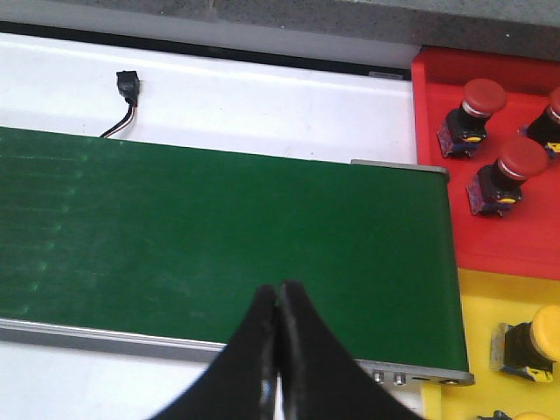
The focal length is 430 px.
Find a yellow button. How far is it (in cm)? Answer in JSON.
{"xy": [545, 327], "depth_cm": 27.7}
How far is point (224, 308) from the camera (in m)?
0.280
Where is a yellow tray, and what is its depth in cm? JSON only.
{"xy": [494, 297], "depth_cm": 35.8}
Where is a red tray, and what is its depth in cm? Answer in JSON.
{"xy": [520, 242], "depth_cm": 38.5}
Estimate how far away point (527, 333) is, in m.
0.294
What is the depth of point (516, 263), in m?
0.344
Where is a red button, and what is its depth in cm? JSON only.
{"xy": [485, 95], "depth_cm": 37.1}
